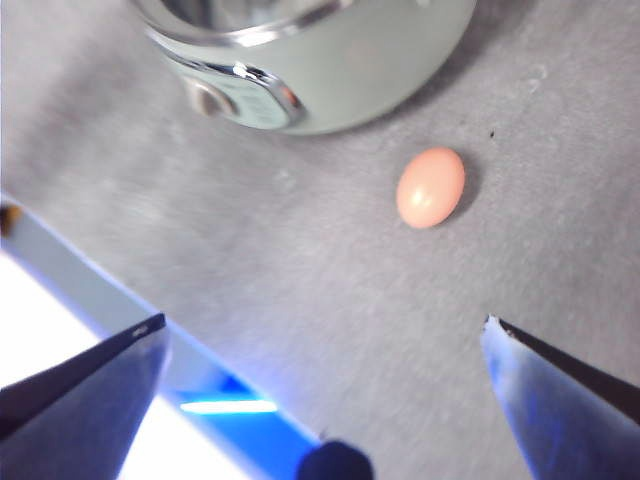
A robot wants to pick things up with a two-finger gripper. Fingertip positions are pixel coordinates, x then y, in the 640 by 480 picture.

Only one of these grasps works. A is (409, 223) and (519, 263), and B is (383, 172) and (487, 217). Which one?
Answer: B

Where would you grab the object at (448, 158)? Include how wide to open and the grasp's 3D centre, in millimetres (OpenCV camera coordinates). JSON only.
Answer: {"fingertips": [[394, 179], [475, 209]], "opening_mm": 63, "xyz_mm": [76, -32, 327]}

